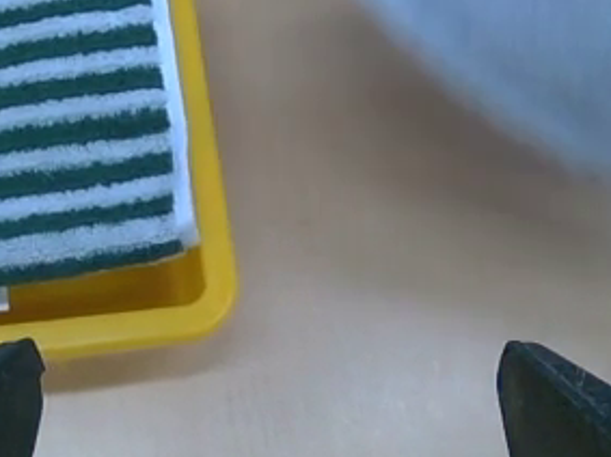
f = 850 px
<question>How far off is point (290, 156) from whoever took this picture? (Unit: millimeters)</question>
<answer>377 mm.</answer>
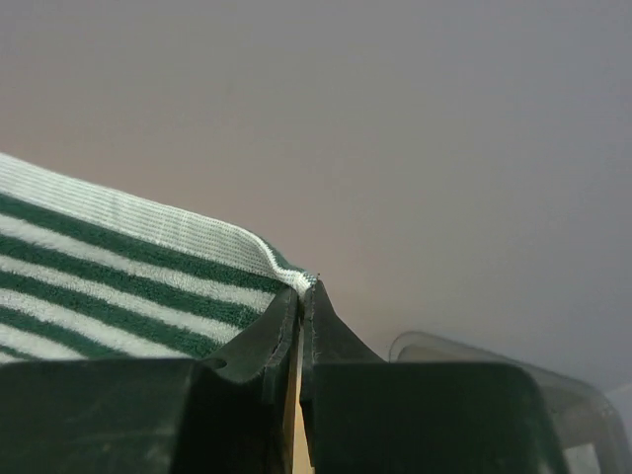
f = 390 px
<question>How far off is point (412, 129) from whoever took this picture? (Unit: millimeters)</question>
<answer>322 mm.</answer>
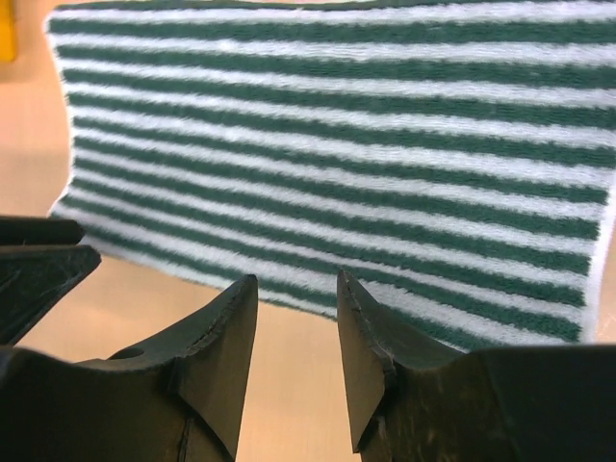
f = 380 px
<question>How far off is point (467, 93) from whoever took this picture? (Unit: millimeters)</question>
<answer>182 mm.</answer>
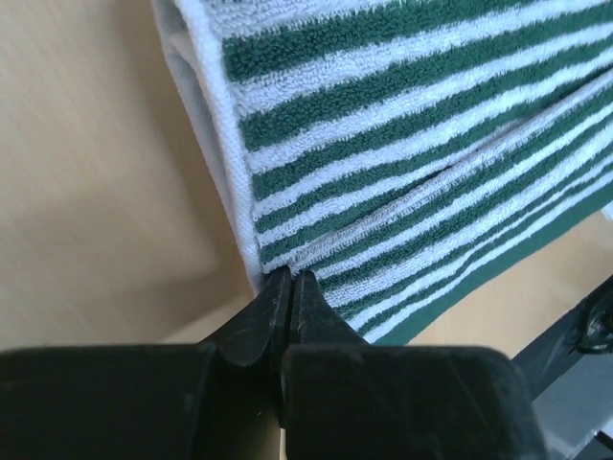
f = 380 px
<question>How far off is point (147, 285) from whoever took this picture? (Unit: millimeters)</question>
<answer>116 mm.</answer>
